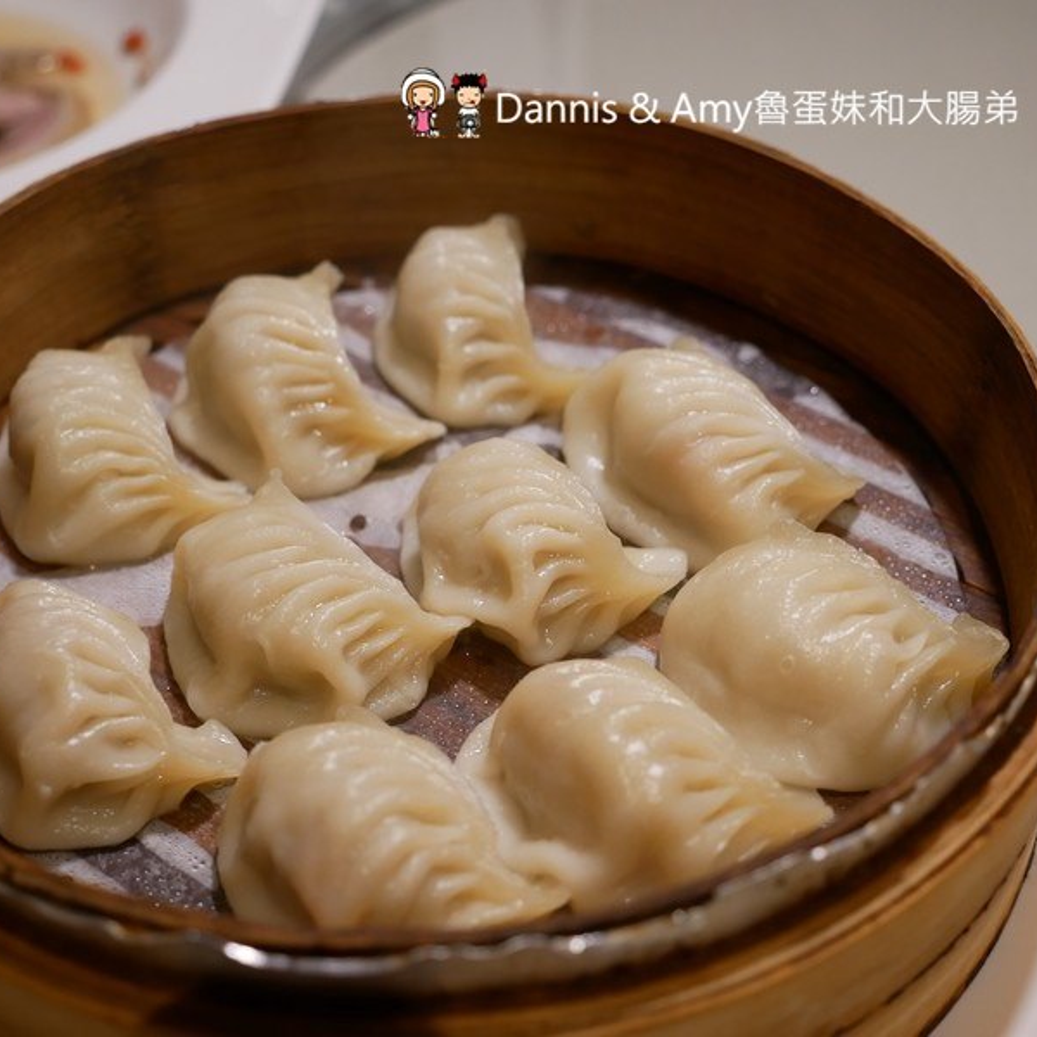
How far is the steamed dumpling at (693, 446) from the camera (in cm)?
41.4
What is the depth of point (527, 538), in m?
0.376
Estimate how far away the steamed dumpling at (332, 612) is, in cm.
37.9
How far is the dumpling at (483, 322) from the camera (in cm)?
44.9
